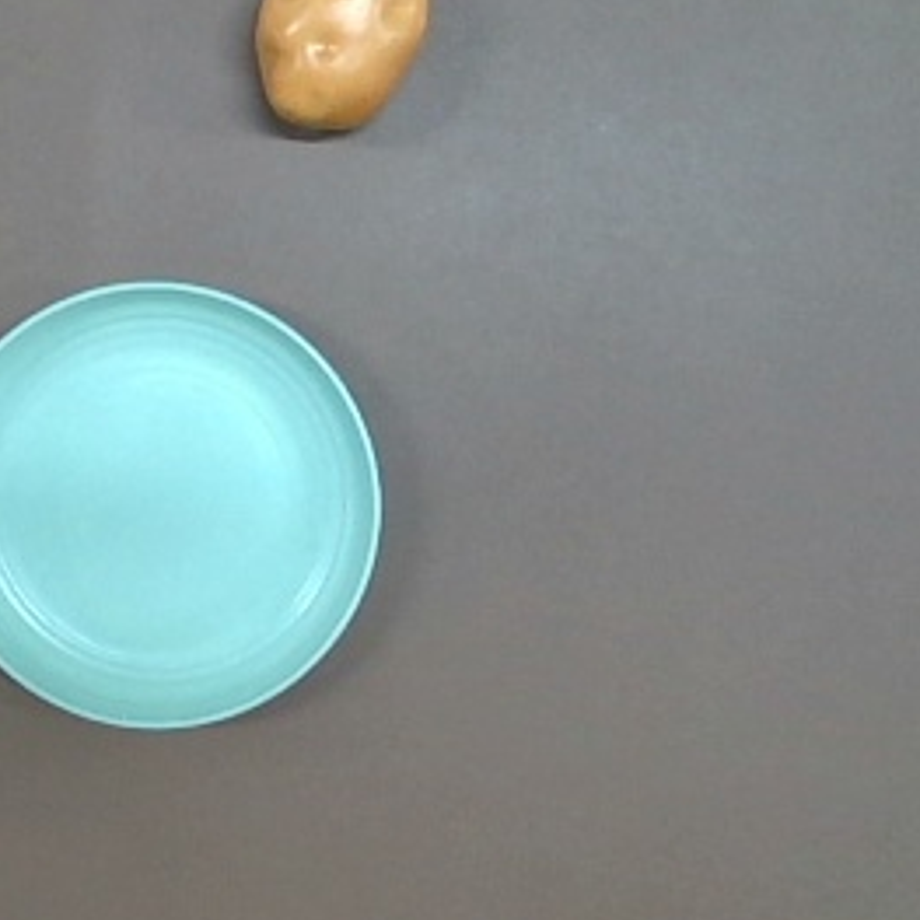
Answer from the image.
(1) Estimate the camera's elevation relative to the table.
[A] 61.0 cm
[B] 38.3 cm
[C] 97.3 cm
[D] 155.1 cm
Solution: [A] 61.0 cm
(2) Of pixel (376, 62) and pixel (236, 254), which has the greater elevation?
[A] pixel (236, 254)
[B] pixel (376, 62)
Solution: [B] pixel (376, 62)
